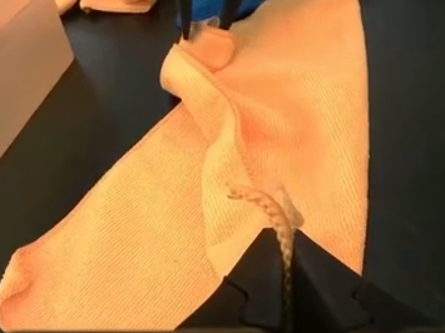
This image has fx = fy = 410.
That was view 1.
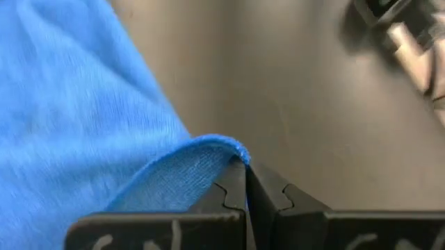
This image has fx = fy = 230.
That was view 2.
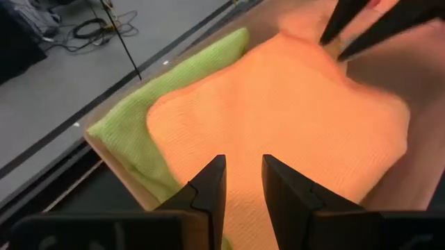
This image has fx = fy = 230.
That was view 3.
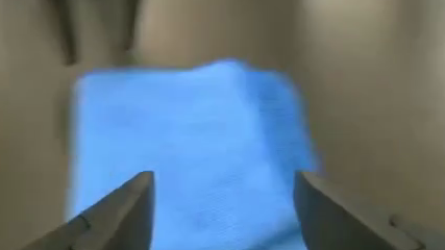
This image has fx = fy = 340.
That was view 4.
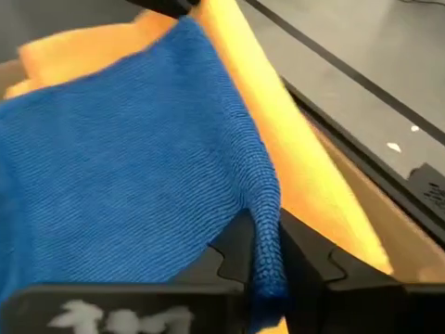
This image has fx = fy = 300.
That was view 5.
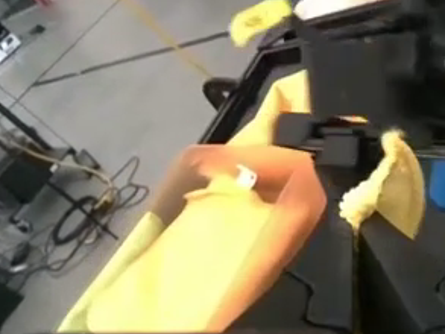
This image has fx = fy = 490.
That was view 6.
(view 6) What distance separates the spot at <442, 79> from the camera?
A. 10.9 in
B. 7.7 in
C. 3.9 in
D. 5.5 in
B
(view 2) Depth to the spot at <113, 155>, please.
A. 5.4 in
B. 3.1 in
A
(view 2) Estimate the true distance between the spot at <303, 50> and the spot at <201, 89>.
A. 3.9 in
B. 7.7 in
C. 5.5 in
A
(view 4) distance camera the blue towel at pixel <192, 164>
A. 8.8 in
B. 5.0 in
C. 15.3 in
A
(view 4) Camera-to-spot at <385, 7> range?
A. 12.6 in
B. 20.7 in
A
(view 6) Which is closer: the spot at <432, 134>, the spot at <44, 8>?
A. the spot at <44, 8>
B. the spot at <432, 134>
B
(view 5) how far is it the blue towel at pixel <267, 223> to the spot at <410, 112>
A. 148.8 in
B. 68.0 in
B
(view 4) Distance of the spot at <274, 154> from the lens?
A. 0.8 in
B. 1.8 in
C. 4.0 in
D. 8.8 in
D
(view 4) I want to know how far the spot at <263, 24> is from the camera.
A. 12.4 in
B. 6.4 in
A
